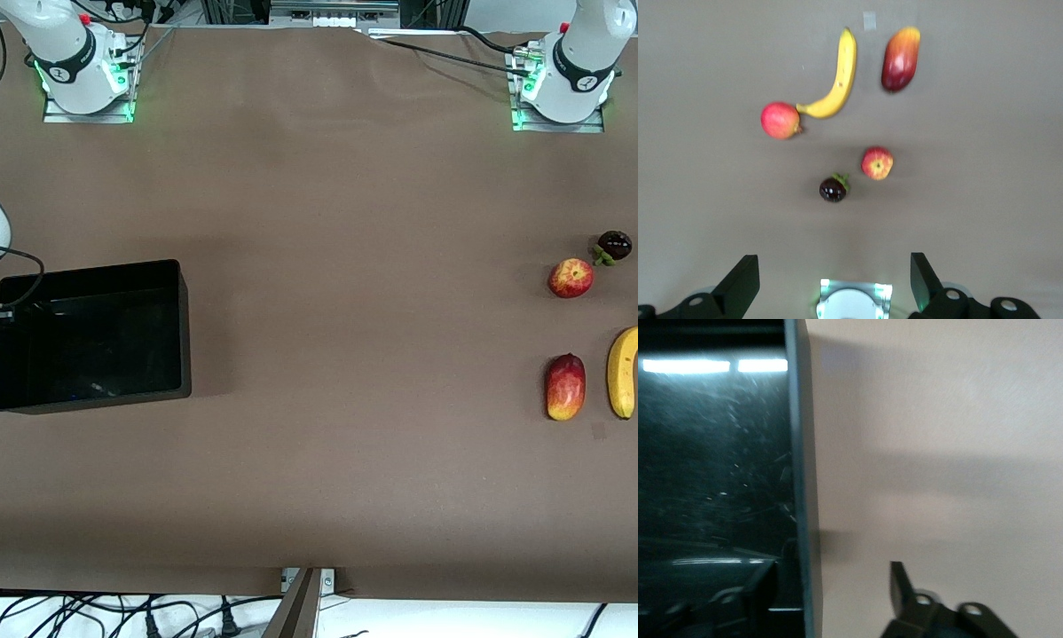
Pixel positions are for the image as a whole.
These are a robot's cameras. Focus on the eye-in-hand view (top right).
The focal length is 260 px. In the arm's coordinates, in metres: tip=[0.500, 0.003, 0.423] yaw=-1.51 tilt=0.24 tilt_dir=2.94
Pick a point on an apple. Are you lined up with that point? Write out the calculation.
Apple: pixel (876, 163)
Spot straight below the gripper: (859, 130)
Offset right in the image ≈ 0.038 m
Offset up in the image ≈ -0.058 m
Image right, in the arm's axes = (cos(yaw), sin(yaw)) = (cos(-1.51), sin(-1.51)) = (0.061, -0.998)
Image up, in the arm's axes = (-sin(yaw), cos(yaw)) = (0.998, 0.061)
Move = offset right × image right + offset up × image up = 0.038 × (0.061, -0.998) + (-0.058) × (0.998, 0.061) = (-0.056, -0.041) m
New position = tip + move = (0.500, 0.003) + (-0.056, -0.041) = (0.444, -0.038) m
Length of the move = √((-0.056)² + (-0.041)²) = 0.069 m
Lined up (within 0.02 m)? 0.069 ≥ 0.02, so no
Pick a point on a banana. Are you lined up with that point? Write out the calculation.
Banana: pixel (837, 87)
Spot straight below the gripper: (859, 130)
Offset right in the image ≈ -0.041 m
Offset up in the image ≈ 0.094 m
Image right, in the arm's axes = (cos(yaw), sin(yaw)) = (cos(-1.51), sin(-1.51)) = (0.061, -0.998)
Image up, in the arm's axes = (-sin(yaw), cos(yaw)) = (0.998, 0.061)
Move = offset right × image right + offset up × image up = -0.041 × (0.061, -0.998) + 0.094 × (0.998, 0.061) = (0.091, 0.047) m
New position = tip + move = (0.500, 0.003) + (0.091, 0.047) = (0.591, 0.050) m
Length of the move = √(0.091² + 0.047²) = 0.102 m
Lined up (within 0.02 m)? 0.102 ≥ 0.02, so no
